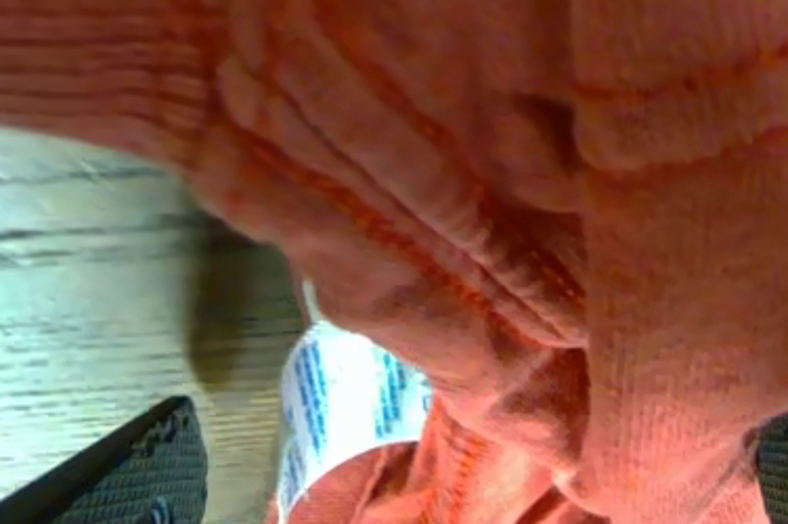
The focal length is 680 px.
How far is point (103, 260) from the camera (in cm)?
8.5
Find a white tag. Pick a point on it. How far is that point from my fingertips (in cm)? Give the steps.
Where the fingertips would meet: at (479, 430), depth ~ 9.5 cm
White tag: at (355, 397), depth ~ 9.0 cm
Forward = object depth - fingertip depth = 9.0 - 9.5 = -0.5 cm
Right of the fingertips ~ -1.7 cm
Down from the fingertips ~ -0.6 cm
Distance = sqrt(forward**2 + right**2 + down**2) = sqrt((-0.5)**2 + (-1.7)**2 + (-0.6)**2) = 1.9 cm
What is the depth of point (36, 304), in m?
0.086
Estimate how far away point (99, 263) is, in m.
0.085
